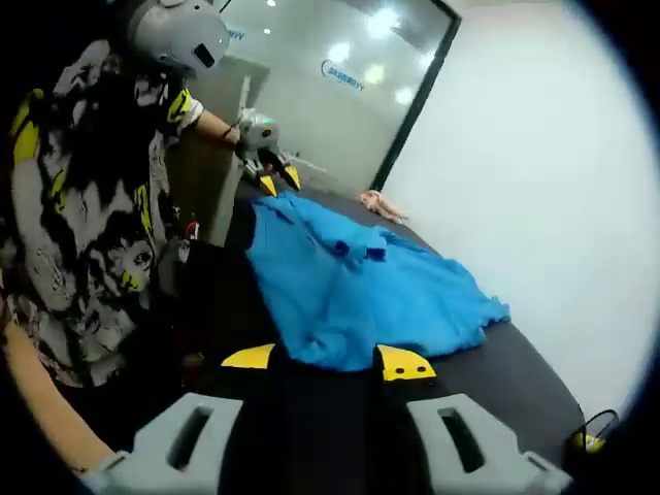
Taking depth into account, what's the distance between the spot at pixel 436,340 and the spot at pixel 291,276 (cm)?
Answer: 15.4
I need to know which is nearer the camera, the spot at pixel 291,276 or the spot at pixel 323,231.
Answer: spot at pixel 291,276
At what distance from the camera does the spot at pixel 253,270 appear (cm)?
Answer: 17.8
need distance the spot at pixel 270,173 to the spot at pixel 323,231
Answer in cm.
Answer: 20.3
